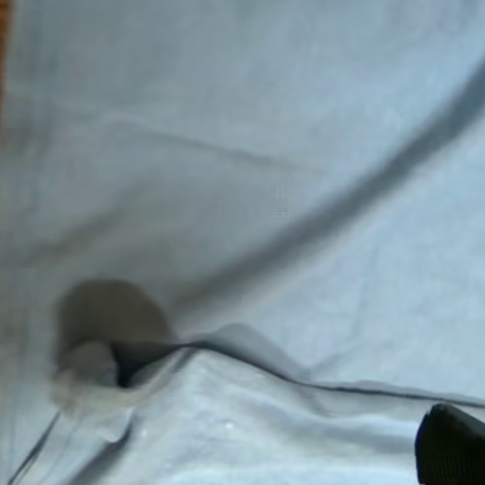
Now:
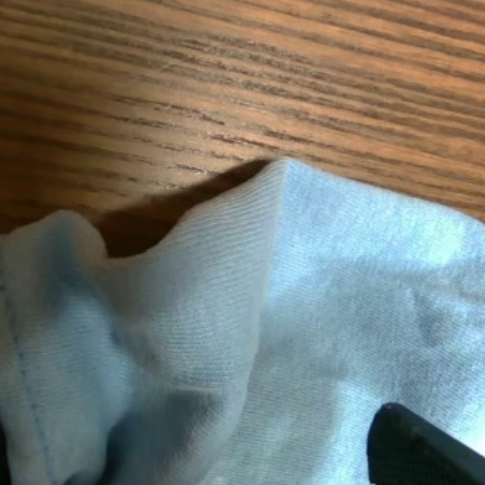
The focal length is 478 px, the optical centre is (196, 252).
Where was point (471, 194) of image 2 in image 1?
out of view
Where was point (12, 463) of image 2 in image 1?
moved
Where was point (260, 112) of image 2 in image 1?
out of view
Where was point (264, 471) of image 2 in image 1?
out of view
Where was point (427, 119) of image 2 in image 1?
out of view
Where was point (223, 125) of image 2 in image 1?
out of view
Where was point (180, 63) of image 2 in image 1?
out of view
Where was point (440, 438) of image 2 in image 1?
on the gripper
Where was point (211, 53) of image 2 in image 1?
out of view
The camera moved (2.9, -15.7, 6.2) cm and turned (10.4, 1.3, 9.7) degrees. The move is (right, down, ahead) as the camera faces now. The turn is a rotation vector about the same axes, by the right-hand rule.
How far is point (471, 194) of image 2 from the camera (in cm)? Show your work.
In image 1: out of view, so can't triangulate
Depth by eye ≈ 11.3 cm
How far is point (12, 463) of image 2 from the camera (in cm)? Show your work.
In image 1: it moved, so can't triangulate
Depth by eye ≈ 9.1 cm
